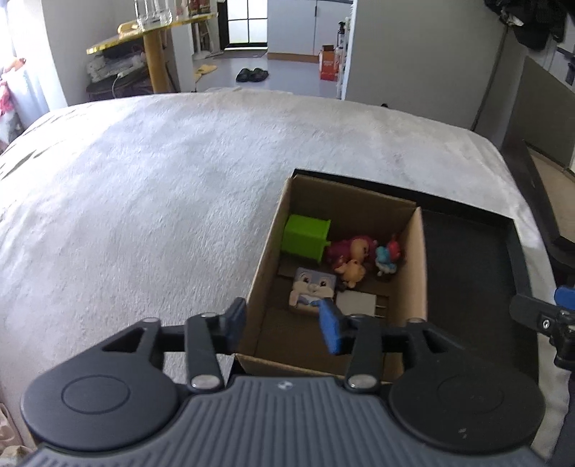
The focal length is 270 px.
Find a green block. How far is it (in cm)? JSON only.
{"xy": [306, 237], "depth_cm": 27.6}
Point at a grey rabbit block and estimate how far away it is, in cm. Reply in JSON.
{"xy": [313, 287], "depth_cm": 25.2}
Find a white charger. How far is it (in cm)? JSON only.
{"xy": [356, 304], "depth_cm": 26.2}
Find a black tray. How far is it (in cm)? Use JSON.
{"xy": [467, 266], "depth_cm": 31.3}
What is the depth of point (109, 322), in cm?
26.6
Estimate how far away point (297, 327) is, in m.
0.262
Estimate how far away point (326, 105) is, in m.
0.606
